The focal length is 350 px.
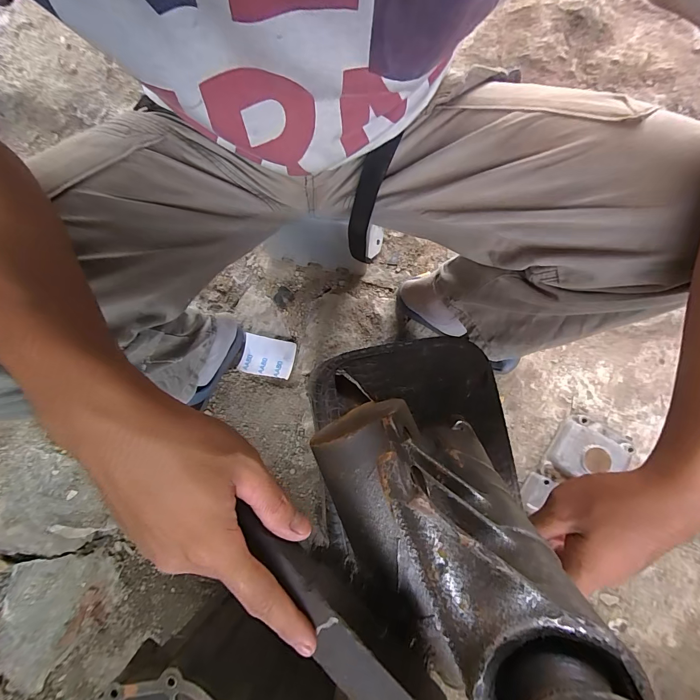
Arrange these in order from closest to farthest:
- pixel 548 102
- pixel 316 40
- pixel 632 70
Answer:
pixel 316 40 < pixel 548 102 < pixel 632 70

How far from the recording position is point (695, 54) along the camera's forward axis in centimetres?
75.8

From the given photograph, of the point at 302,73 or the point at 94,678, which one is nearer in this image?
the point at 302,73

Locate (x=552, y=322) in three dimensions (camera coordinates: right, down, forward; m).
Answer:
(0.236, -0.032, 0.412)

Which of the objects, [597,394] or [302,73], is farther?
[597,394]

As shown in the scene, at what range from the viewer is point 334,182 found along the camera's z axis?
0.394 meters

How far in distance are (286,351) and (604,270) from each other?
0.512 m

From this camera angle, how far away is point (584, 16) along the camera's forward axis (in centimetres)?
76.2

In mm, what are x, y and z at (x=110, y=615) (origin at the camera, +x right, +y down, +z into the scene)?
(-392, 435, 578)

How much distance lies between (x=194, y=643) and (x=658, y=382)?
0.876 m

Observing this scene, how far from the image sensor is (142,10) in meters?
0.196

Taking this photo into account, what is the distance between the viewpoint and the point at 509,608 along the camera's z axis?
117 millimetres

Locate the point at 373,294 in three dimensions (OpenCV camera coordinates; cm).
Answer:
(4.6, -10.8, 68.6)

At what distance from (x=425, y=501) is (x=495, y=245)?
0.958 feet

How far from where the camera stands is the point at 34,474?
605mm

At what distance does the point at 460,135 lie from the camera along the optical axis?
1.055 ft

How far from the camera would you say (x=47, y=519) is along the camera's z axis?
1.924 ft

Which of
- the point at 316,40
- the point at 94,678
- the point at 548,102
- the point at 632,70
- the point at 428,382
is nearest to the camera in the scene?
the point at 316,40

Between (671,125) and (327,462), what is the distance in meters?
0.331

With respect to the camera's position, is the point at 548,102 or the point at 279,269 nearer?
the point at 548,102

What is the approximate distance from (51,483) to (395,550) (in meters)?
0.657

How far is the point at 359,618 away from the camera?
0.205 m

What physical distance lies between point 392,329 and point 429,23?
48.5cm
